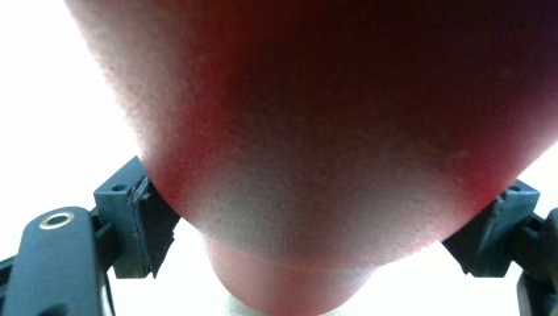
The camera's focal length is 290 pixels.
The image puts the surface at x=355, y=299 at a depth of 12.2 cm.
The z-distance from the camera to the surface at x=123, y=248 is 7.5 cm.
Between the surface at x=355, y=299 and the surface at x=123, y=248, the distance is 9.6 cm.
